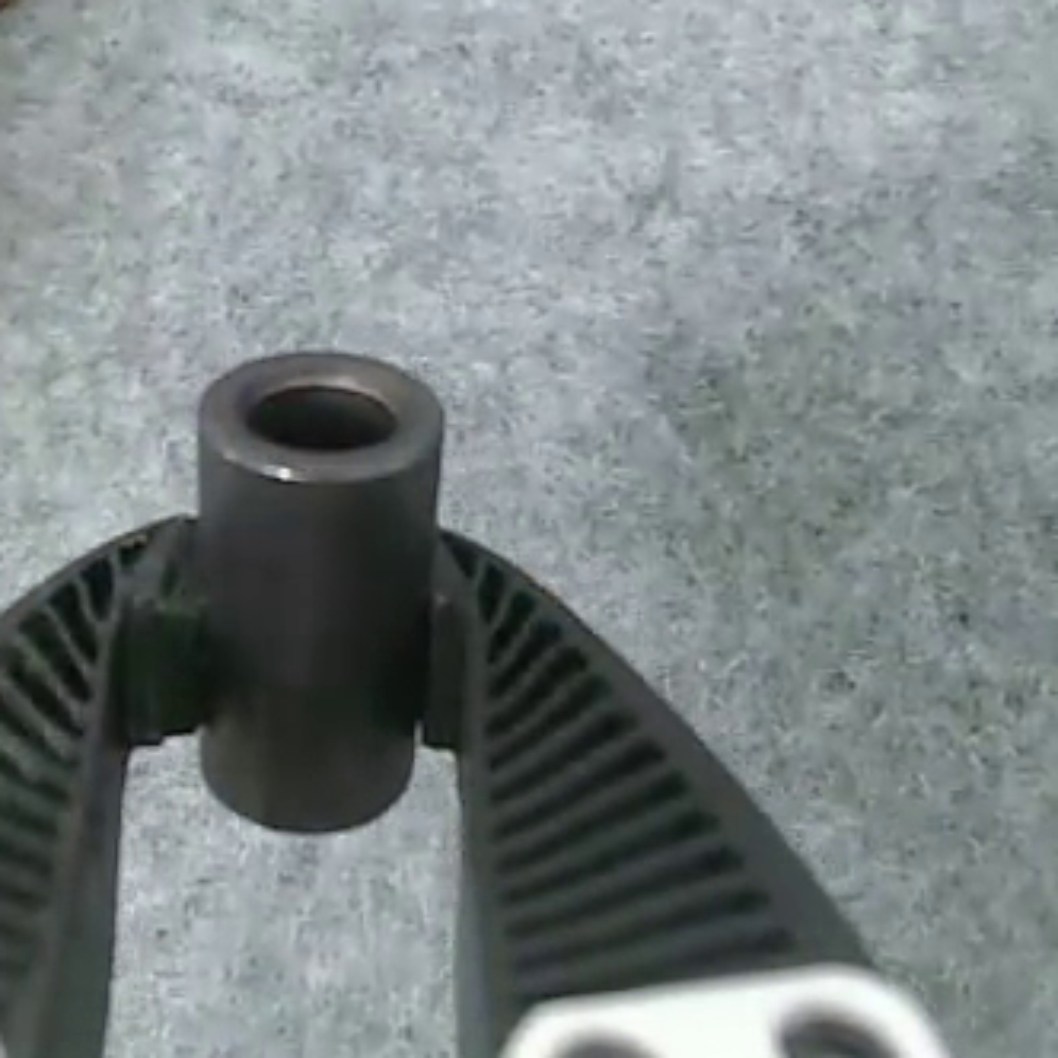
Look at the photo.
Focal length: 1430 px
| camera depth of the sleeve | 4 inches |
